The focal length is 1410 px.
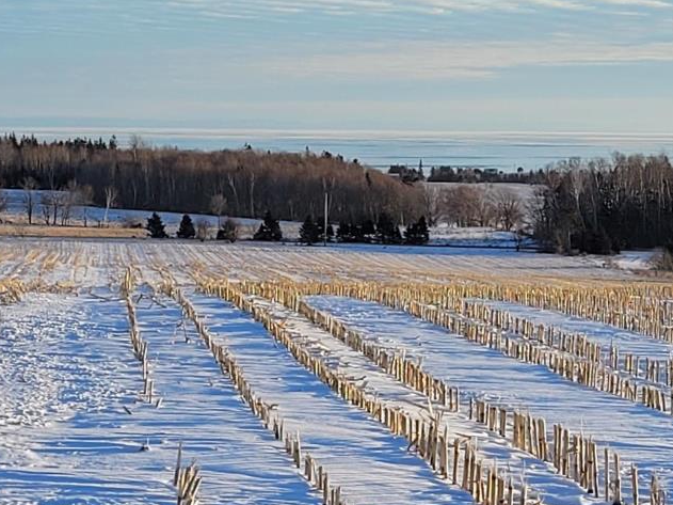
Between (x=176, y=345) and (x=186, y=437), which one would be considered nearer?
(x=186, y=437)

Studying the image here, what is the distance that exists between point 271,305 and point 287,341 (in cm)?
848

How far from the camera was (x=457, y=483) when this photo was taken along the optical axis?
11005 mm

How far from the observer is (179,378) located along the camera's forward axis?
17529mm

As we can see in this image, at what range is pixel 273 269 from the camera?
5939 cm

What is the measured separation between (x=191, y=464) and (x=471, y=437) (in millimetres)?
3103

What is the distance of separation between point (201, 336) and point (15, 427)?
9.21 meters

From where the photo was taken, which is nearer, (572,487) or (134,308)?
(572,487)

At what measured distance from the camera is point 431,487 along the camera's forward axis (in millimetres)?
10910

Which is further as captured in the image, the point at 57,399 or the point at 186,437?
the point at 57,399

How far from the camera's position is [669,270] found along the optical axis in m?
60.7

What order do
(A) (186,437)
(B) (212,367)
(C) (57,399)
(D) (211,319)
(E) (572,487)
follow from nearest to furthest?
(E) (572,487) < (A) (186,437) < (C) (57,399) < (B) (212,367) < (D) (211,319)

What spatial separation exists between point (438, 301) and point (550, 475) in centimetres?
2049

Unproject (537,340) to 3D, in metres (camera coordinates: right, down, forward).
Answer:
(3.32, 1.45, 23.24)

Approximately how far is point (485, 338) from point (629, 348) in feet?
7.72

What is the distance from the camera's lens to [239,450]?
1246cm

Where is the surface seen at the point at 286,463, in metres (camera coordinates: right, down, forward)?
(-0.42, 1.78, 11.84)

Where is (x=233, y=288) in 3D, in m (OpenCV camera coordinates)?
(-2.63, 0.93, 36.03)

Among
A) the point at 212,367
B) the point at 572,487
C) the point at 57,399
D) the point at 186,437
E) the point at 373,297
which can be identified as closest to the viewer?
the point at 572,487

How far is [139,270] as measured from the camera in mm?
55053

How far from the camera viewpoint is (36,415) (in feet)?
47.3

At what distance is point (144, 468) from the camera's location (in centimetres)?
1169

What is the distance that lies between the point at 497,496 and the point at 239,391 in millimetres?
6740
